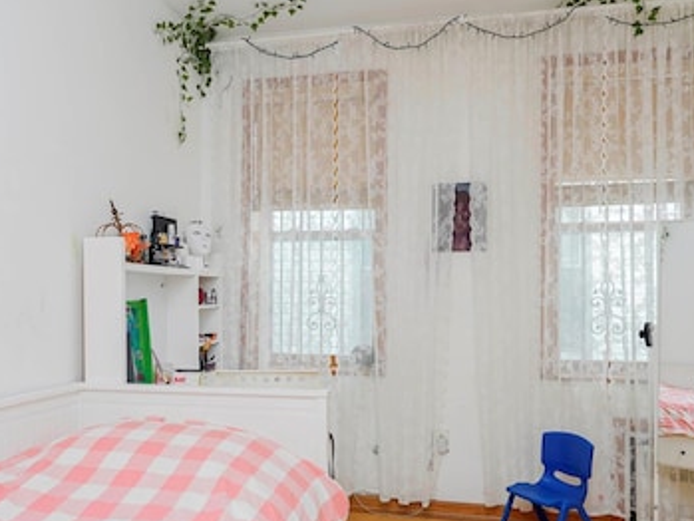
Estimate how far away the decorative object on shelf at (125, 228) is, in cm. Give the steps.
Endpoints: (109, 201), (143, 262)
Physical size ≈ 29.8 cm
Apparent size = √((143 − 109)² + (262 − 201)²) = 70 px
Focal length ≈ 660 px
Depth = focal length × physical size / apparent size = 660 × 29.8 / 70 = 281.0 cm
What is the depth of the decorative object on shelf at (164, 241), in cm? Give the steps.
Endpoints: (165, 214), (163, 265)
Physical size ≈ 23.8 cm
Apparent size = √((165 − 163)² + (265 − 214)²) = 51 px
Depth = focal length × physical size / apparent size = 660 × 23.8 / 51 = 308.0 cm
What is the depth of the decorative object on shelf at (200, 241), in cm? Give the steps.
Endpoints: (200, 220), (198, 268)
Physical size ≈ 24.9 cm
Apparent size = √((200 − 198)² + (268 − 220)²) = 48 px
Depth = focal length × physical size / apparent size = 660 × 24.9 / 48 = 342.4 cm
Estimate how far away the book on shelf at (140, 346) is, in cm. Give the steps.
Endpoints: (140, 298), (141, 383)
Physical size ≈ 35.7 cm
Apparent size = √((141 − 140)² + (383 − 298)²) = 85 px
Depth = focal length × physical size / apparent size = 660 × 35.7 / 85 = 277.2 cm
